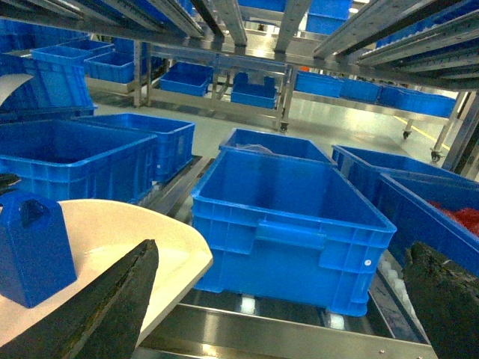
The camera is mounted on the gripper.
Input: how far forward along the approach axis is the tray seen at column 126, row 239 relative to the finger tips
Use millimeters.
Output: 184 mm
Input: Test item: indicate whether the tray seen at column 126, row 239 is located left or right of the gripper.
Output: Left
